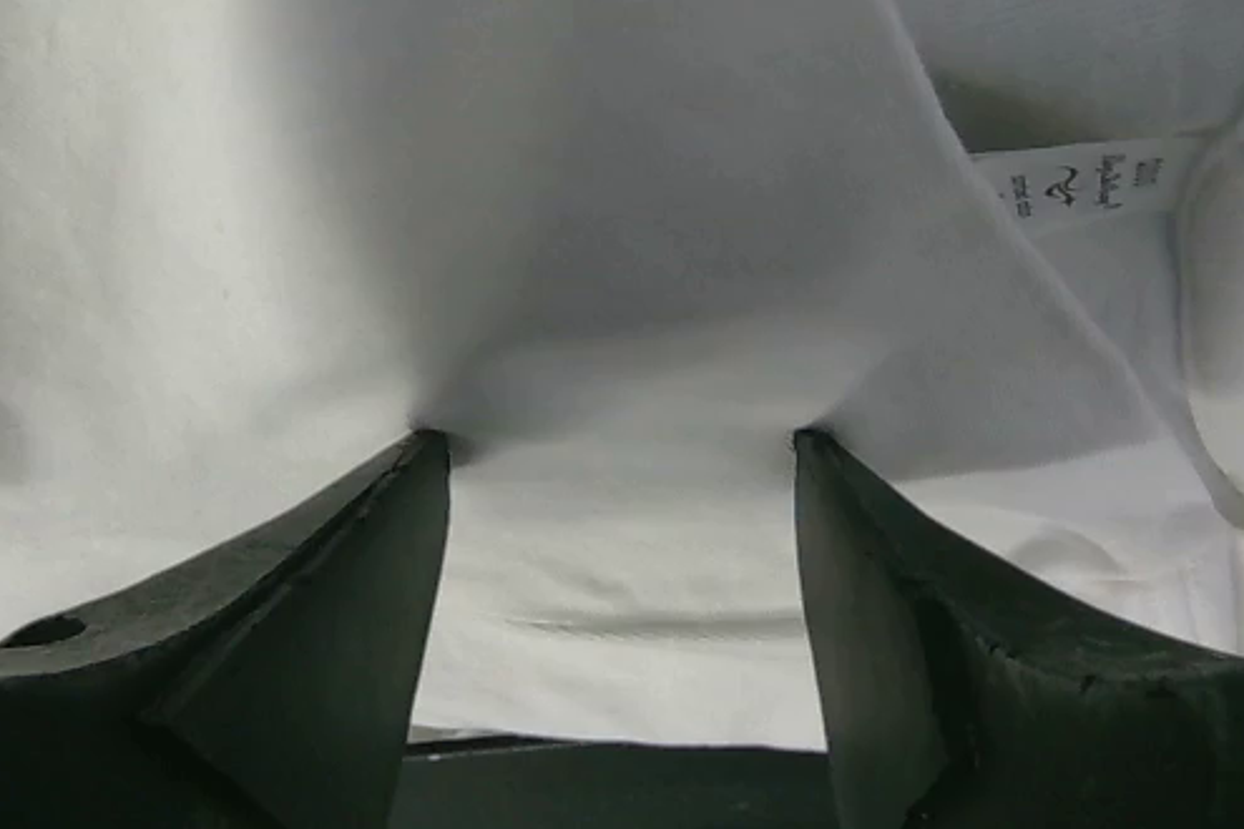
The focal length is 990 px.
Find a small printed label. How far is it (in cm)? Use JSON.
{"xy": [1081, 182], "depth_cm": 11.8}
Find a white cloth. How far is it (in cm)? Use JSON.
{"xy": [312, 94], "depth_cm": 11.6}
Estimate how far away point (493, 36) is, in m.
0.110
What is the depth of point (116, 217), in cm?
13.6
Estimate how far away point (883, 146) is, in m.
0.116
